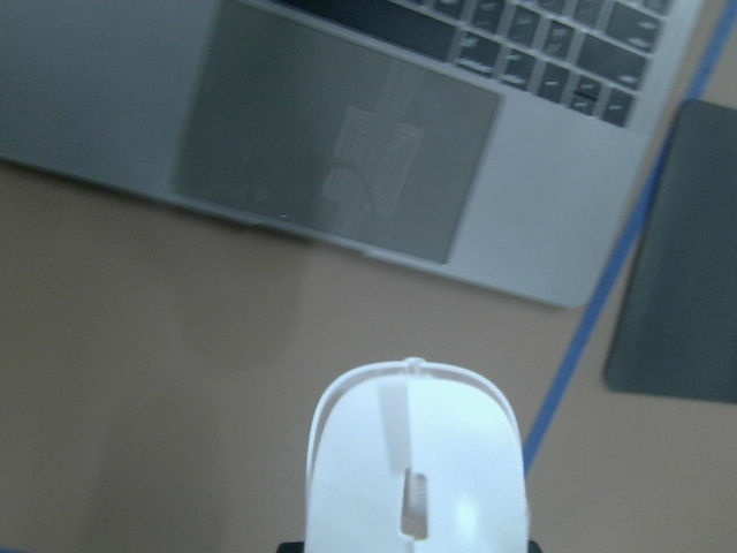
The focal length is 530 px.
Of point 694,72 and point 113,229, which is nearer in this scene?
point 113,229

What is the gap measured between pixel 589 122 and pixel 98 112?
228mm

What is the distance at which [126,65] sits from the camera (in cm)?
22.9

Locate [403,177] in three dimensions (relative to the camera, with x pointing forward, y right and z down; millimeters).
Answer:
(253, 17, -48)

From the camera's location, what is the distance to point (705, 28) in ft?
0.902

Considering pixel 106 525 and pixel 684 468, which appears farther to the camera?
pixel 684 468

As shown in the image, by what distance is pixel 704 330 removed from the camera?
30.9 cm

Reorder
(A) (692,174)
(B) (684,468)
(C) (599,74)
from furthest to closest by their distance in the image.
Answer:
(B) (684,468) → (A) (692,174) → (C) (599,74)

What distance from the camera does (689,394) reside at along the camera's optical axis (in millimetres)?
313

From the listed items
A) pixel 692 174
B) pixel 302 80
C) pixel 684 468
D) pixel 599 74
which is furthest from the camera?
pixel 684 468

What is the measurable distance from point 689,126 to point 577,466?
200mm

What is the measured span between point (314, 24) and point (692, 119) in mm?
206

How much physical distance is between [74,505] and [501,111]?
28.5 centimetres

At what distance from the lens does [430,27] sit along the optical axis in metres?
0.243

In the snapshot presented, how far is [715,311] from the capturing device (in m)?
0.309

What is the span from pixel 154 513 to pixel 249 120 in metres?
0.202

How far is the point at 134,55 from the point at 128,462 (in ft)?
0.629

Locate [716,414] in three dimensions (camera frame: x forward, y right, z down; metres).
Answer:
(0.324, 0.212, 0.082)

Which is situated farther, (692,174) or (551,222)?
(692,174)

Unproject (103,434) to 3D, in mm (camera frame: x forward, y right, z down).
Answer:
(261, -130, 76)

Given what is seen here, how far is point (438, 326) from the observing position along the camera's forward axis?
0.911 ft

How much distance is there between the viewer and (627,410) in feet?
1.022

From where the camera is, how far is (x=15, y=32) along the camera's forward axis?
22.0cm
